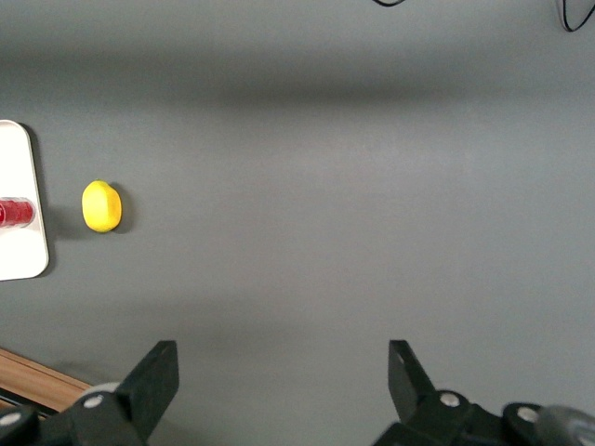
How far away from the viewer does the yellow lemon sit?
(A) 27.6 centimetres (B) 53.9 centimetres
(B)
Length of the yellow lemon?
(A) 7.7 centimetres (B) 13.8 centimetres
(A)
